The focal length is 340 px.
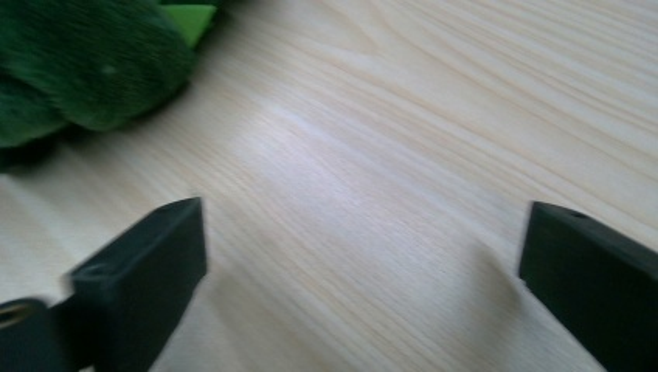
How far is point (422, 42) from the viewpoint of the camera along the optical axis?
0.147 meters

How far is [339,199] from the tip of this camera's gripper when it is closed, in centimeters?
0.6

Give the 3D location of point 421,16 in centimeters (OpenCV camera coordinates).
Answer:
(4.3, -7.8, 15.5)

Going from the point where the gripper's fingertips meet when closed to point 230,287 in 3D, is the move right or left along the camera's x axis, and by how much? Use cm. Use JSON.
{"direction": "left", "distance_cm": 3.9}

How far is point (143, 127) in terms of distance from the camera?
129 millimetres

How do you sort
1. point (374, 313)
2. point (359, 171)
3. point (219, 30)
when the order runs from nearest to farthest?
point (374, 313) < point (359, 171) < point (219, 30)

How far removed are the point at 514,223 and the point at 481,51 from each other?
0.078 meters

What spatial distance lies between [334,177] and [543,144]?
0.078 meters

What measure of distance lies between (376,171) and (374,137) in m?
0.014

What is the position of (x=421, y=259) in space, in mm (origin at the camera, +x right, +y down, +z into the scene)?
(29, 23, 106)

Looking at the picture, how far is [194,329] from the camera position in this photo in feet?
0.320

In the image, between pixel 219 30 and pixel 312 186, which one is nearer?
pixel 312 186

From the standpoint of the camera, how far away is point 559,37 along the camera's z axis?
0.148 meters

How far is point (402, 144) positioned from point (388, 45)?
51mm

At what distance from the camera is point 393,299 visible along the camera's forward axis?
0.100 m

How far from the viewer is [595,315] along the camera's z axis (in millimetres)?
64

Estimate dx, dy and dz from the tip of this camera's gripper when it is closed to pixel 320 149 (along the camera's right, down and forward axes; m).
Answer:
(-0.012, -0.020, 0.011)

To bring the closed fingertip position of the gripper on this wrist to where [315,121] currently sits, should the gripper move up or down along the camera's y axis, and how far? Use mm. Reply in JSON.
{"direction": "up", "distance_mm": 31}

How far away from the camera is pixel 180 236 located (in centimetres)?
7.1

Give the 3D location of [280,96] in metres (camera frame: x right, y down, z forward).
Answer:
(-0.019, -0.035, 0.134)

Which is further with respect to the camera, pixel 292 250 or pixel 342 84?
pixel 342 84

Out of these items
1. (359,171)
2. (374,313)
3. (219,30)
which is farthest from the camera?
(219,30)

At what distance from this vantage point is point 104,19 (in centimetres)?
10.1

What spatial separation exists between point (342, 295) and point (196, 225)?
48 millimetres

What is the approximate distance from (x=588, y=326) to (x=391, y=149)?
7.6cm

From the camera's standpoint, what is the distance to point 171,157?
12.3cm
